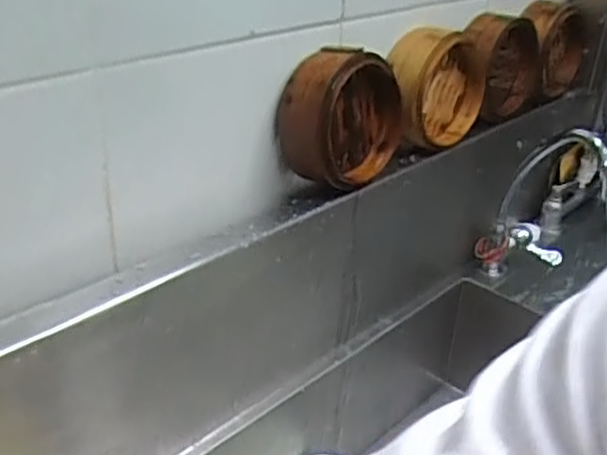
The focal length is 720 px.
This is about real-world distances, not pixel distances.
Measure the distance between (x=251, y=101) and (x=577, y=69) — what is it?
701mm

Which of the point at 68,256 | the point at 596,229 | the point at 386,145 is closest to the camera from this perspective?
the point at 68,256

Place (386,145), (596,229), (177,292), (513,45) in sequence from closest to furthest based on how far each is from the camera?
(177,292), (386,145), (513,45), (596,229)

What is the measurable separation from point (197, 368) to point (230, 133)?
0.263 metres

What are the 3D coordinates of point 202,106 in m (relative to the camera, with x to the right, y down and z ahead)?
(-0.105, -0.126, 0.755)

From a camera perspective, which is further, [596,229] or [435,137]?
[596,229]

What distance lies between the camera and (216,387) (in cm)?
82.5

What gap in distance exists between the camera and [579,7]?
3.627 feet

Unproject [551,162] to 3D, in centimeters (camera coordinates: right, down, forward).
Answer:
(43.4, -11.4, 124.2)

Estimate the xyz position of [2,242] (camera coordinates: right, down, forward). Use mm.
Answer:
(-243, 12, 591)

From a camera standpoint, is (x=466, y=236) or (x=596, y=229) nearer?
(x=466, y=236)

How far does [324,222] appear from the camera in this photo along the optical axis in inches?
30.27

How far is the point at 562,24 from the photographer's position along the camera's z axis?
109.3cm

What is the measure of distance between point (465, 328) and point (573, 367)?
92.0cm

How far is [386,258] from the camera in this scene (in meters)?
1.021

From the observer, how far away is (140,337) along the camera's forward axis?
0.752 metres

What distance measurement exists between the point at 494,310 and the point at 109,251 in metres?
0.632

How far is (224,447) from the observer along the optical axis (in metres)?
0.789

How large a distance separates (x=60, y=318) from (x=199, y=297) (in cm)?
20.1

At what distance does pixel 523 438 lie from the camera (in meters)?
0.201

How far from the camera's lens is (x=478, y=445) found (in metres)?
0.203

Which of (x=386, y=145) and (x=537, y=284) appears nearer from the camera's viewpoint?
(x=386, y=145)

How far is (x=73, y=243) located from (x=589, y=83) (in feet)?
3.108
